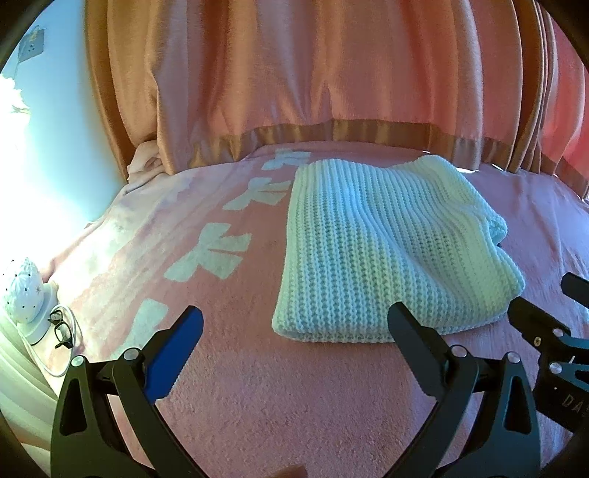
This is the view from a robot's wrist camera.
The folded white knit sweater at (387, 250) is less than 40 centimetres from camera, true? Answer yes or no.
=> yes
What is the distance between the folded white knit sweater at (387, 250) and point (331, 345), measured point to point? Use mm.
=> 96
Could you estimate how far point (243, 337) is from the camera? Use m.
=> 0.199
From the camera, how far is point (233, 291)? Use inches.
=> 9.5
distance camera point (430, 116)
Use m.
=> 0.406
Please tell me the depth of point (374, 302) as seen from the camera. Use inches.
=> 6.1
